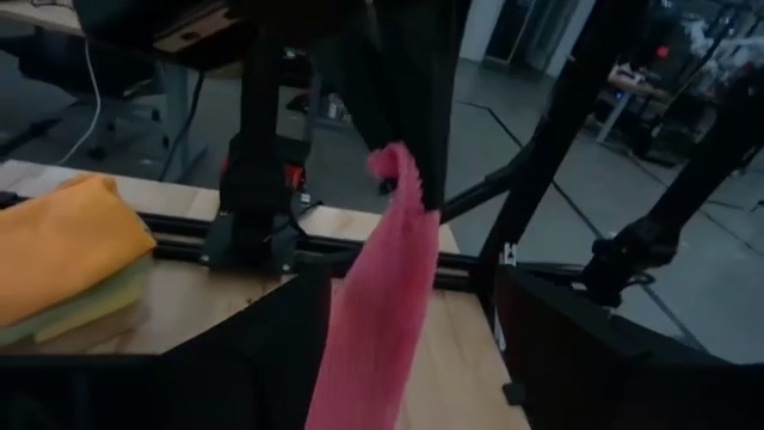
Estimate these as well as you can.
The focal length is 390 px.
Input: If the pink towel near (380,299) stays put, which way does the orange towel near (75,234) go to reach it, right or left?
Output: right
Input: Would the fingertips overshoot the level of the orange towel near (75,234) were the gripper moved 60 centimeters forward along its axis?
Output: Yes
Input: Imagine the robot picked up the pink towel near (380,299) and placed it at the orange towel near (75,234). Would it have moved the object closer to the camera or farther from the camera?
Output: farther
